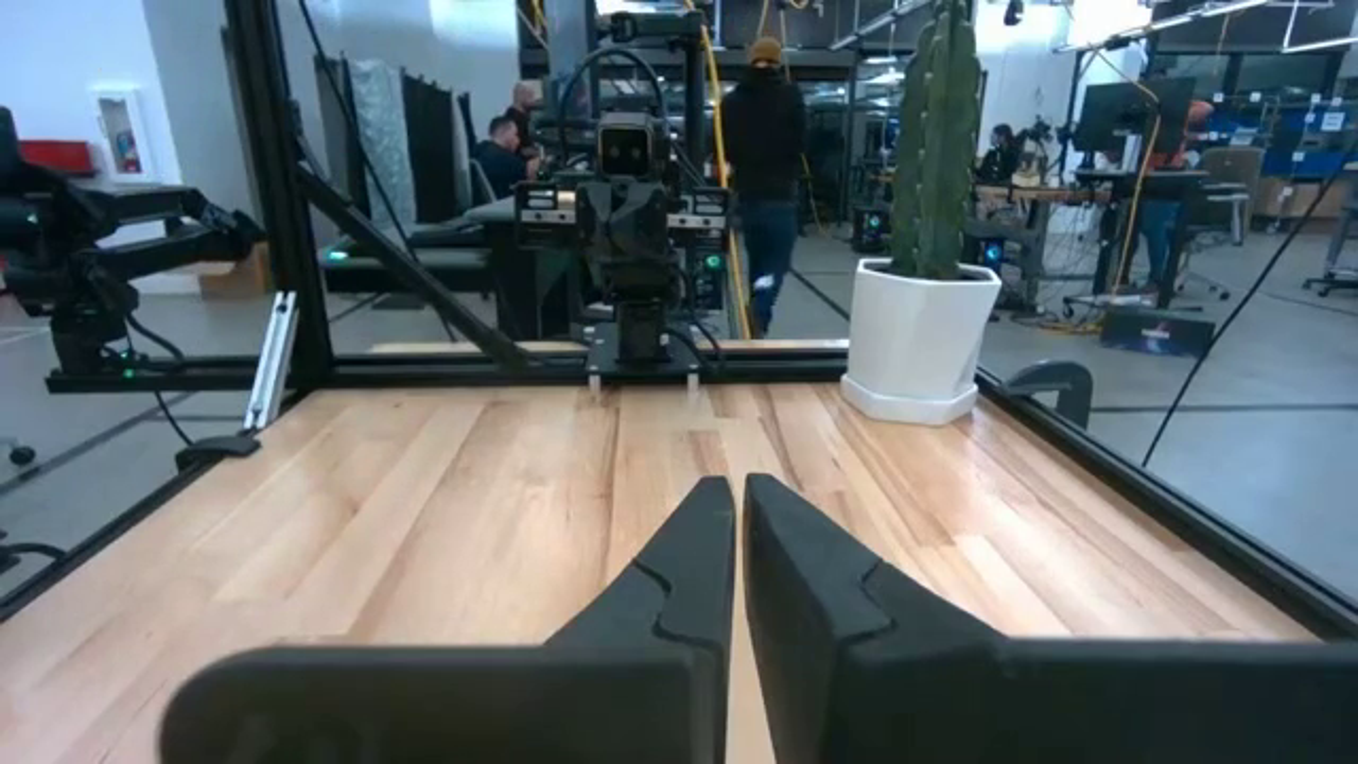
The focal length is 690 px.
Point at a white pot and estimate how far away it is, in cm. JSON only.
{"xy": [917, 325], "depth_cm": 62.3}
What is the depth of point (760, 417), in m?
0.680
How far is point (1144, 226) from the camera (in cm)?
431.4
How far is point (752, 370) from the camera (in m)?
0.777
